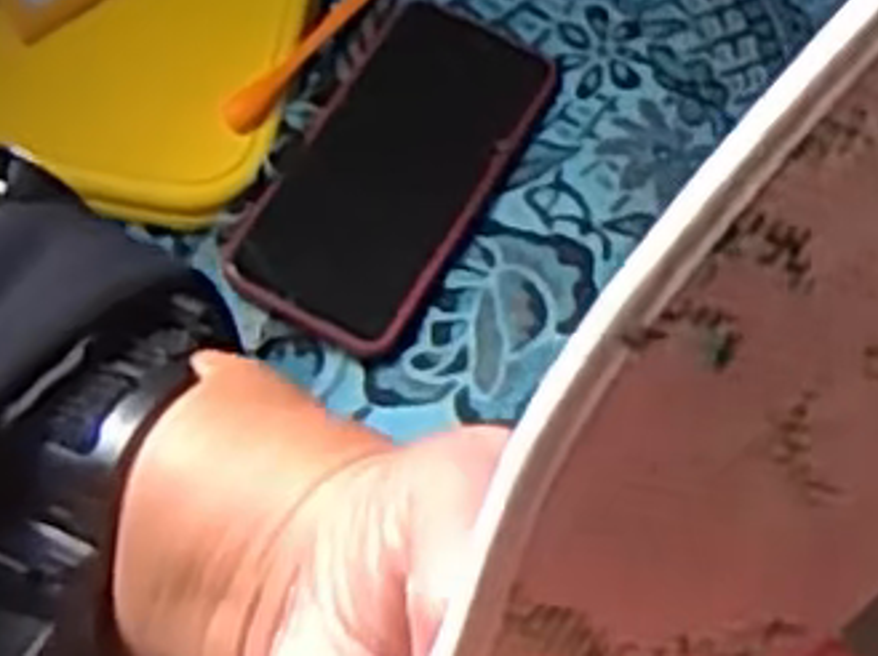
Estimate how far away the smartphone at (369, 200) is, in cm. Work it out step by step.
Edge pixels: (479, 22), (288, 324)
Real size parallel to the image plane ≈ 14.9 cm
Size in the image = sqrt((479 - 288)^2 + (324 - 22)^2) = 357 px
Focal length ≈ 1730 px
Depth = focal length * real size / size in the image = 1730 * 14.9 / 357 = 72.2 cm
